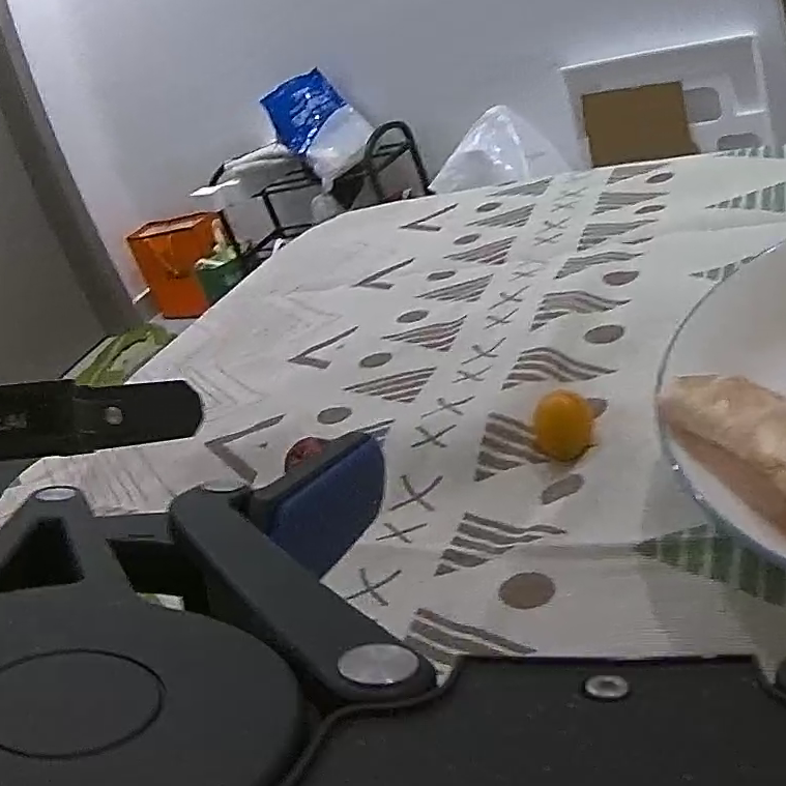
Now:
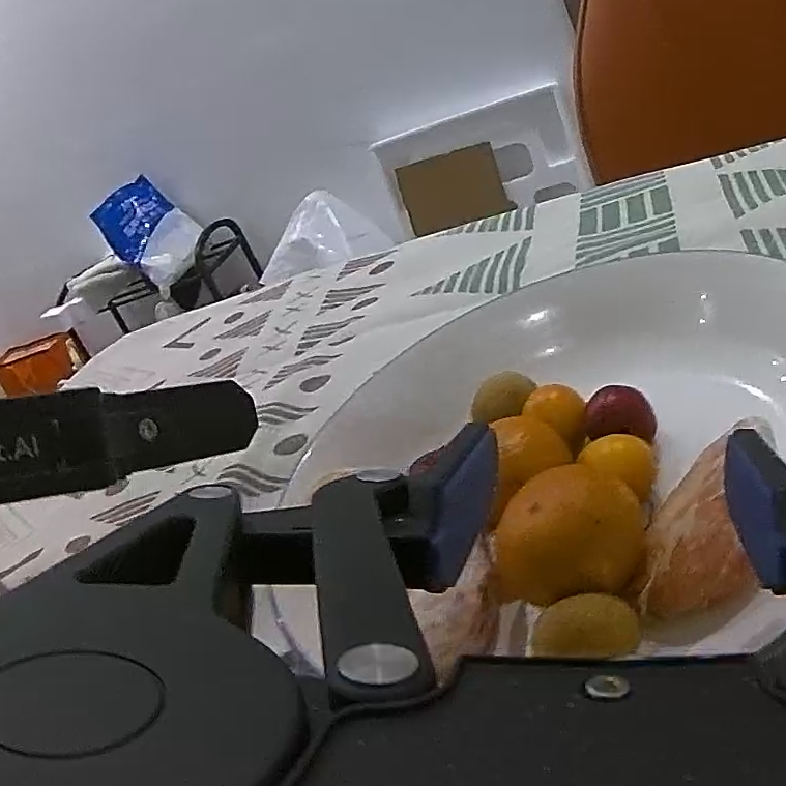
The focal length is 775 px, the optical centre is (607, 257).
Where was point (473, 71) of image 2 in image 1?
[674, 11]
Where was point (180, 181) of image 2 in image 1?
[354, 80]
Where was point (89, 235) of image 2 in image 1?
[256, 120]
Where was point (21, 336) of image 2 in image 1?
[164, 211]
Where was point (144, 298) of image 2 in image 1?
[301, 189]
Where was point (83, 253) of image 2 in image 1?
[246, 136]
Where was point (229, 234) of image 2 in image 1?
[400, 137]
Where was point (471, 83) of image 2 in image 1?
[670, 22]
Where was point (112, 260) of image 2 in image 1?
[275, 147]
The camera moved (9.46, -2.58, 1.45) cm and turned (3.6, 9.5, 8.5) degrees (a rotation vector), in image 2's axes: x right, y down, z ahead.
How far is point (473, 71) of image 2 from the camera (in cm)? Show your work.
Match in image 1: (674, 11)
Lens distortion: too large to triangulate
Depth ≈ 169.0 cm
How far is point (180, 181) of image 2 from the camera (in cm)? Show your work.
Match in image 1: (354, 80)
Lens distortion: too large to triangulate
Depth ≈ 184.4 cm
